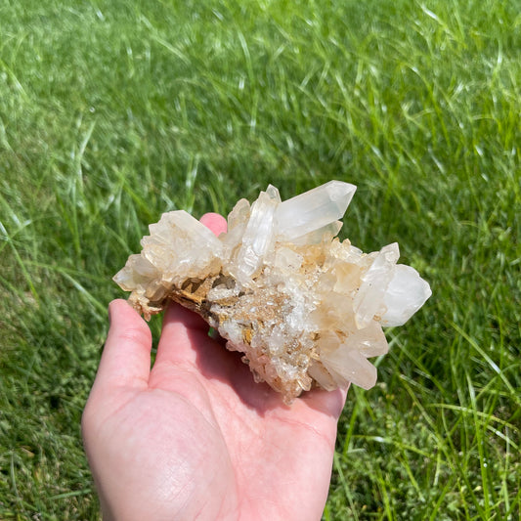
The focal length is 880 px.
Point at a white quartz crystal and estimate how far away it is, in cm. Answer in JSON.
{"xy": [282, 286], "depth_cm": 30.4}
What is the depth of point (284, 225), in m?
0.318
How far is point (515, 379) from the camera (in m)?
0.365
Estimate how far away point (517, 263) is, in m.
0.392
